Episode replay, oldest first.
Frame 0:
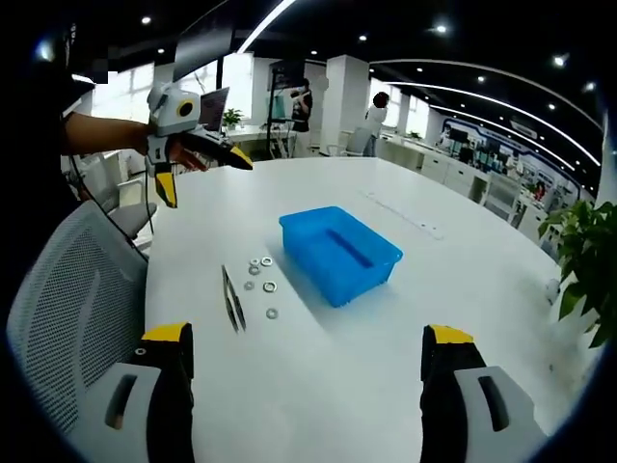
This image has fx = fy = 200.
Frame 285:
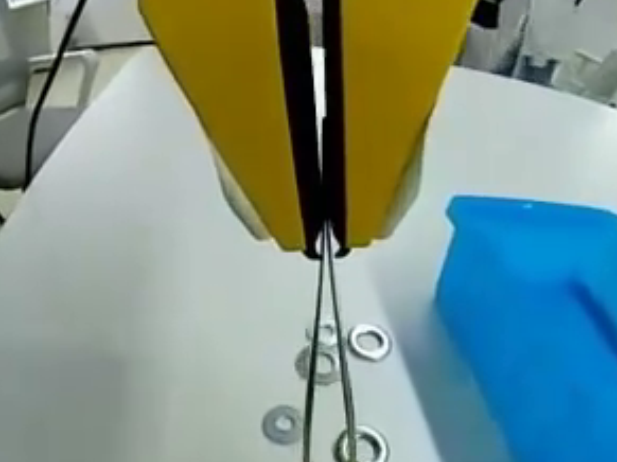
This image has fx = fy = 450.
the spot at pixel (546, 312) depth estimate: 21.1 centimetres
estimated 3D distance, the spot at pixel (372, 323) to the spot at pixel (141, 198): 16.6 centimetres
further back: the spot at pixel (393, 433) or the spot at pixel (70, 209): the spot at pixel (70, 209)
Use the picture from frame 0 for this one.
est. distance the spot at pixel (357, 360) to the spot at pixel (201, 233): 35.0 centimetres
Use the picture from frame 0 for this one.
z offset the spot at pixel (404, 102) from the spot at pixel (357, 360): 435.9 centimetres
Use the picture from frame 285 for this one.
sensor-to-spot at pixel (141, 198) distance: 27.0 centimetres
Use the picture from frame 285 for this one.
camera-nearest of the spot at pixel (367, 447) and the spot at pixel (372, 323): the spot at pixel (367, 447)
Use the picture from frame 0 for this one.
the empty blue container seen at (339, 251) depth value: 34.9 centimetres
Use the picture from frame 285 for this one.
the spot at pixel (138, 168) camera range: 30.4 centimetres
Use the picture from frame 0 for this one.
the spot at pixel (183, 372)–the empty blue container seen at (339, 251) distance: 31.1 centimetres
